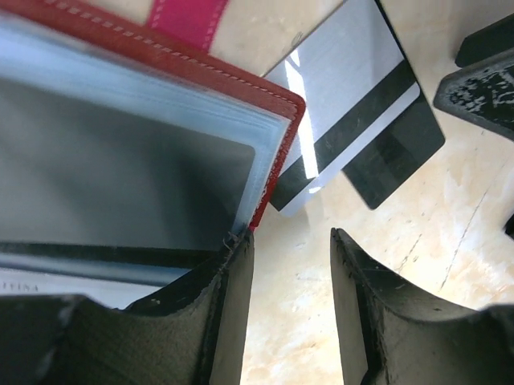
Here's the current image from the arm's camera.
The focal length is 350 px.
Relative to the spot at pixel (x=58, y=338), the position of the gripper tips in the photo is higher.
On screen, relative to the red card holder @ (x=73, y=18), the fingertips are lower.
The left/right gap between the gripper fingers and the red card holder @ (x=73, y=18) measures 6.6 centimeters left.
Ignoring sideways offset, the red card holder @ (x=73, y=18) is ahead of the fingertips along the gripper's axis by 2.7 centimeters.
